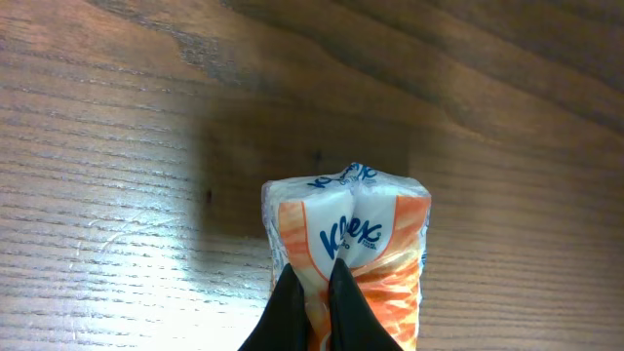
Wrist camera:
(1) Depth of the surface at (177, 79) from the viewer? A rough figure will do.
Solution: 10 centimetres, roughly.
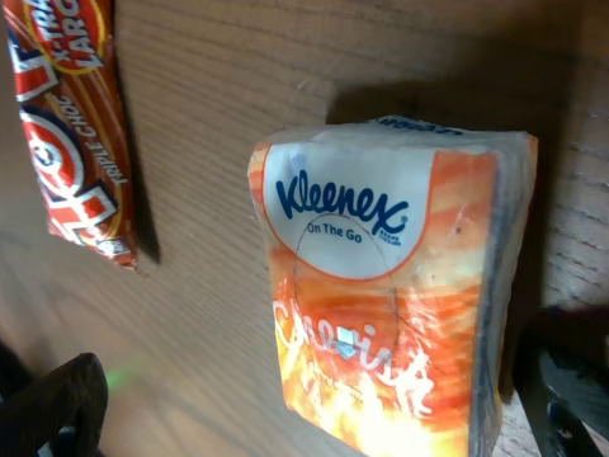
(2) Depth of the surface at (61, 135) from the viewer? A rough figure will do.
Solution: 14 centimetres, roughly.
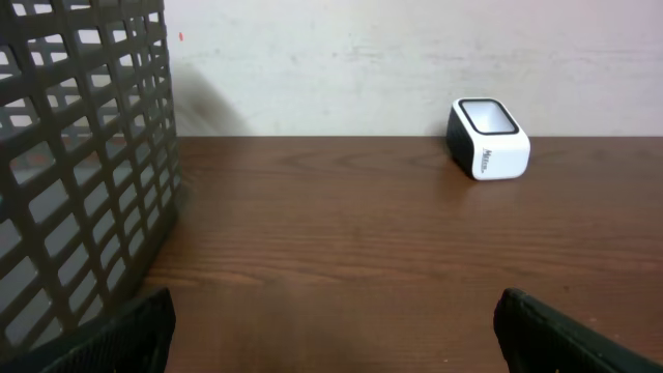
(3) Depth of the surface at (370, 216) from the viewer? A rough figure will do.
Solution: 42 centimetres, roughly.
